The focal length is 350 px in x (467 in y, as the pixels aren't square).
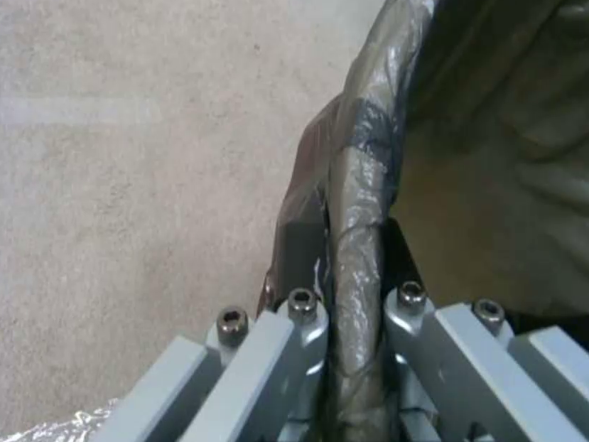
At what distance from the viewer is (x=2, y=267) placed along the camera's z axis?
0.42 m

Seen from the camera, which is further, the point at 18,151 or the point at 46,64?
the point at 46,64

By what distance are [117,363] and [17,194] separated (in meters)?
0.24

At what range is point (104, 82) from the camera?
1.995 ft

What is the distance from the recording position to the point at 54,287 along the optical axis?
426 millimetres

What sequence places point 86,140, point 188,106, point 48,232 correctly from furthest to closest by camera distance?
point 188,106, point 86,140, point 48,232

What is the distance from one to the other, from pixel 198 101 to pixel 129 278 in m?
0.30

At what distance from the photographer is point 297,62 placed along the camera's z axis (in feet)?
2.68

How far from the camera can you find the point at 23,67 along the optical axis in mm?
569

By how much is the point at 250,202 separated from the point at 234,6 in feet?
1.54

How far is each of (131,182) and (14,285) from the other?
0.18 metres

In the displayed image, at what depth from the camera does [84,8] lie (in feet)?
2.25

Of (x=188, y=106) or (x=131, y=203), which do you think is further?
(x=188, y=106)

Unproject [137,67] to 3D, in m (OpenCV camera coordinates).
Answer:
(-0.298, -0.219, 0.651)

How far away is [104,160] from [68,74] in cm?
16.6

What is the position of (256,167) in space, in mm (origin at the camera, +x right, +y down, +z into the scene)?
(-67, -72, 622)

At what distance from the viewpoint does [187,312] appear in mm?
462

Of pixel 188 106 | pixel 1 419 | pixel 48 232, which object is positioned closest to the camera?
pixel 1 419

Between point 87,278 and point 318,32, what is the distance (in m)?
0.71

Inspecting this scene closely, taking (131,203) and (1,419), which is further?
(131,203)

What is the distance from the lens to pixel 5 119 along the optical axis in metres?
0.51

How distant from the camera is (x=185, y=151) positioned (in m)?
0.59

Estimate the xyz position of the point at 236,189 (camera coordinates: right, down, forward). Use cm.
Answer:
(-9.6, -4.0, 58.6)
